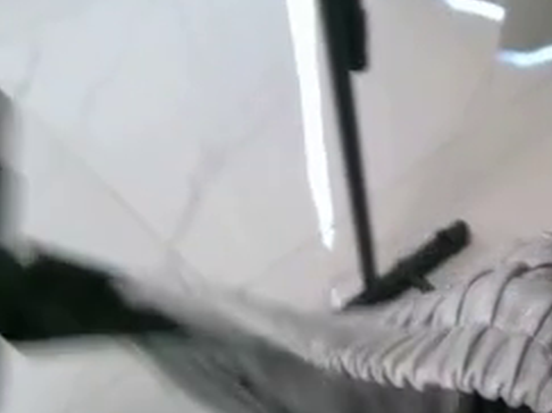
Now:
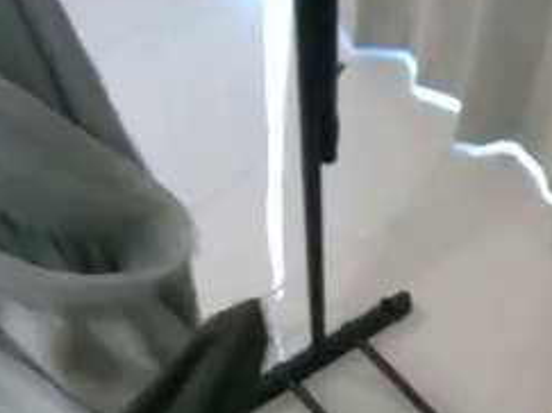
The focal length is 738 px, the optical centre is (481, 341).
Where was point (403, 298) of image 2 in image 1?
[459, 228]
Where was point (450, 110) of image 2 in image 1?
[492, 18]
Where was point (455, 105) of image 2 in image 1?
[497, 12]
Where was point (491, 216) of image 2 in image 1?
[549, 130]
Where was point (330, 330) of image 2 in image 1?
[383, 270]
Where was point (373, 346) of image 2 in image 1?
[432, 283]
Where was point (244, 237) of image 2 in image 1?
[281, 179]
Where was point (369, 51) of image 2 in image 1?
out of view
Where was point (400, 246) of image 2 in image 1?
[451, 172]
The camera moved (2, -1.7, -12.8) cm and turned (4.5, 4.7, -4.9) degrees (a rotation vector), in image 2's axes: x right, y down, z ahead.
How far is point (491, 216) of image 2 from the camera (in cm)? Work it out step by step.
In image 1: (549, 130)
Lens distortion: small
Corrected for the turn = (549, 130) rotated by (-4.5, -4.7, 4.9) degrees = (503, 196)
Shift in y = 196 - 216 = -20 px
Pixels from centre = 196 - 341 = -145 px
Depth = (focal length × move down - pixels from centre × move ahead) / shift = (738 × (-1.7) - (-145) × (-12.8)) / (-20) = (-1254.6 - 1856) / (-20) = -3110.6 / (-20) = 155.5 cm
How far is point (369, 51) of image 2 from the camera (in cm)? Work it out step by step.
In image 1: out of view, so can't triangulate
Depth ≈ 175.6 cm
